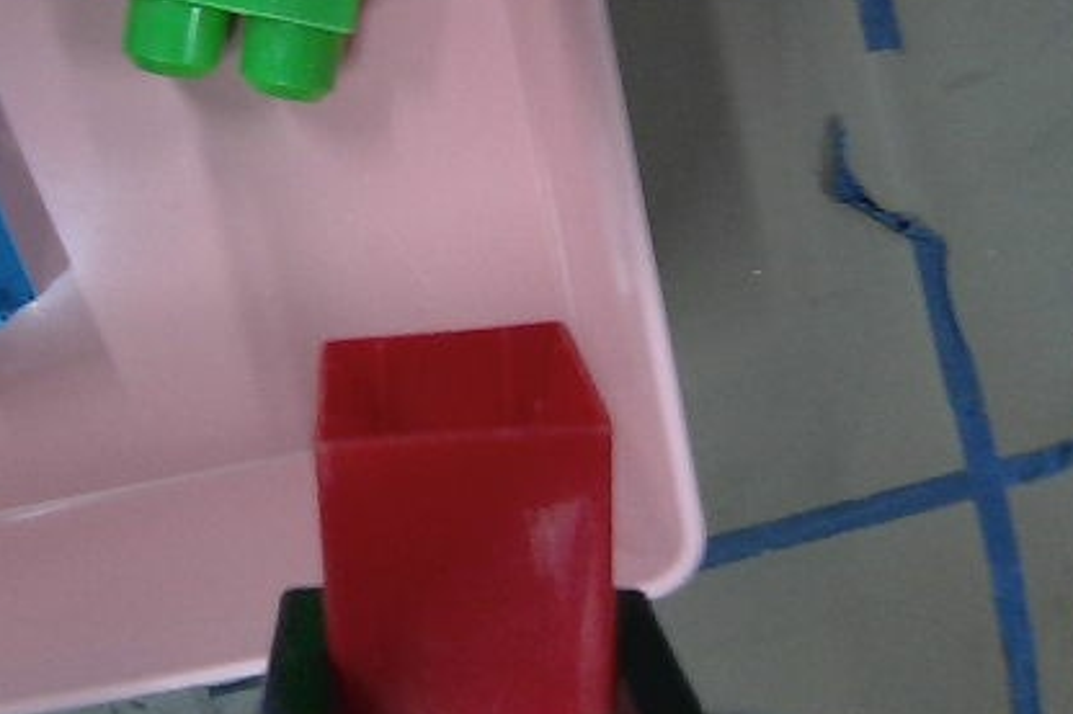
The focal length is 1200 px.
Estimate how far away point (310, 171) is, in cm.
34.7
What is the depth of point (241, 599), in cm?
29.2
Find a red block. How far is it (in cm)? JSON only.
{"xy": [462, 442], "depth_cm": 12.4}
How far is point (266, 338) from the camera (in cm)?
35.7
